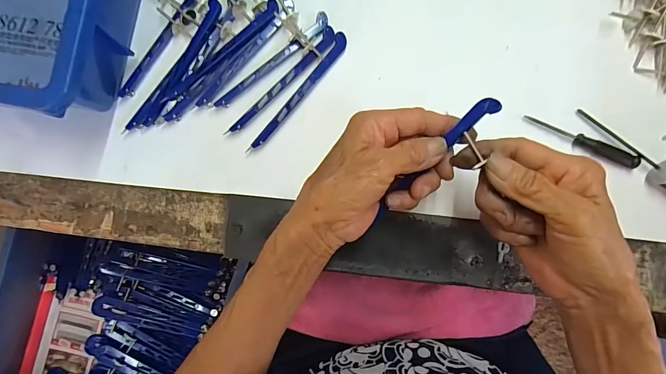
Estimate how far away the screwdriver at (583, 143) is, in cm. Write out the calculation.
Edges: (524, 117), (639, 165)
True span parallel to the image plane ≈ 10.1 cm
Apparent span = √((639 − 524)² + (165 − 117)²) = 125 px
Focal length ≈ 370 px
Distance from the camera = focal length × true span ÷ apparent span = 370 × 10.1 ÷ 125 = 29.9 cm
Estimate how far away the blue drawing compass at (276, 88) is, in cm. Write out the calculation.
Edges: (333, 30), (238, 131)
True span parallel to the image plane ≈ 11.7 cm
Apparent span = √((333 − 238)² + (131 − 30)²) = 139 px
Distance from the camera = focal length × true span ÷ apparent span = 370 × 11.7 ÷ 139 = 31.1 cm
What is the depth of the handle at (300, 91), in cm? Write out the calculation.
Edges: (343, 33), (257, 148)
True span parallel to the image plane ≈ 12.1 cm
Apparent span = √((343 − 257)² + (148 − 33)²) = 144 px
Distance from the camera = focal length × true span ÷ apparent span = 370 × 12.1 ÷ 144 = 31.1 cm
